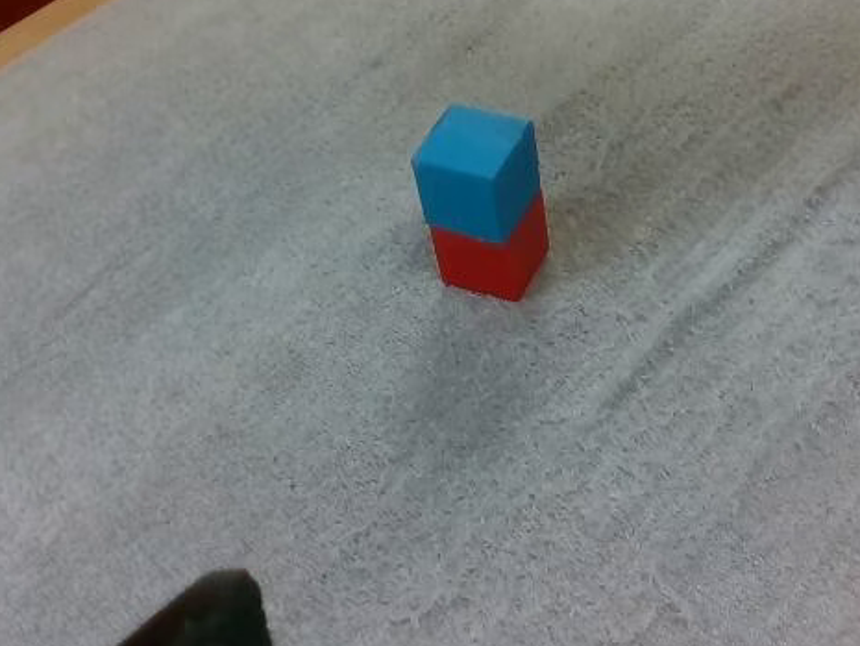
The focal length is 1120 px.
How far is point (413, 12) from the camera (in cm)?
68.8
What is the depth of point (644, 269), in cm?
52.9
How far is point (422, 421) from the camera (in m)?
0.481
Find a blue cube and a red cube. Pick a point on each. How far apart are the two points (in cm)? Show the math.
Blue cube: at (476, 171), depth ≈ 46.6 cm
Red cube: at (492, 248), depth ≈ 49.6 cm
Offset in the image plane ≈ 3.1 cm
Depth offset = 49.6 - 46.6 = 3.0 cm
Distance = √(offset in the image plane² + depth offset²) = √(3.1² + 3.0²) = 4.3 cm
